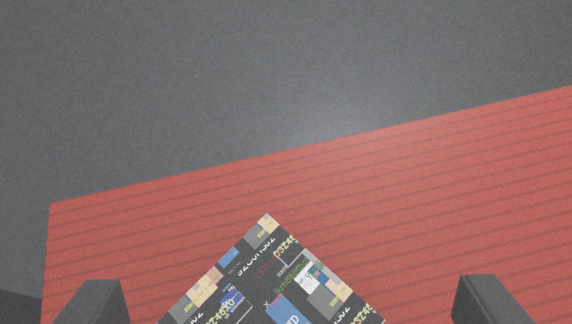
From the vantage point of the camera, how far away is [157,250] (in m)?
0.43

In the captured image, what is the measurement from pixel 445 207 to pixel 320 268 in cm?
18.3

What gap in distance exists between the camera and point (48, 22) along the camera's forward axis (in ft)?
6.18

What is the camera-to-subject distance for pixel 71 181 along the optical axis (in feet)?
4.71

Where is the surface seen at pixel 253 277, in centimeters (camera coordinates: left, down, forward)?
(3.3, 11.5, 36.4)

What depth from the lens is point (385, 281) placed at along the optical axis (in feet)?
1.32

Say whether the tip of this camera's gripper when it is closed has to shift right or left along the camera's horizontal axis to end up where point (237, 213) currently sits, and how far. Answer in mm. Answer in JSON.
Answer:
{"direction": "left", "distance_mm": 61}

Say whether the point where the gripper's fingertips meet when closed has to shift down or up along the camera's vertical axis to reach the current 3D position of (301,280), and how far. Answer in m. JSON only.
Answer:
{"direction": "down", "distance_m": 0.081}

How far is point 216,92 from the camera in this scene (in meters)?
1.62

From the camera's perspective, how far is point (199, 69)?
1.69 meters

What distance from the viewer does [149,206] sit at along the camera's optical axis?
458 millimetres

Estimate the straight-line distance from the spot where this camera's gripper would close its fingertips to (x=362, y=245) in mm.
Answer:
345

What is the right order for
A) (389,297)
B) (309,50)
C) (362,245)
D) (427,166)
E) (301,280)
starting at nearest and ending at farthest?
(301,280) → (389,297) → (362,245) → (427,166) → (309,50)

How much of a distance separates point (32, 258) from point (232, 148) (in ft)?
2.64

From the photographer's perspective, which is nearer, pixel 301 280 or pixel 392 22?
pixel 301 280

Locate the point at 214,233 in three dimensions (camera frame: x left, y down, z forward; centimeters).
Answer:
(8.5, 8.5, 43.8)

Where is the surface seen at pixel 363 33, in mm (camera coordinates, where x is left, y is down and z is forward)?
(-373, -616, 1752)

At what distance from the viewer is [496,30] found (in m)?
1.72

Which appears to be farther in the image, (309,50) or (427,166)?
(309,50)

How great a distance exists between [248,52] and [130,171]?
0.76 m

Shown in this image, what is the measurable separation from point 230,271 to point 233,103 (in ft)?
4.20

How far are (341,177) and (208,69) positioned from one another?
136.5cm

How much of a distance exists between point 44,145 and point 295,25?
1.24m

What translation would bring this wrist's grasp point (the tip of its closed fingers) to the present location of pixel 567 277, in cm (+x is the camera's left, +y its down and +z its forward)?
(-30.6, 8.9, 30.2)

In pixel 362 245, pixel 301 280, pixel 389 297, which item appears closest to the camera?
pixel 301 280

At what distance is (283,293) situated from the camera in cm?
35.6
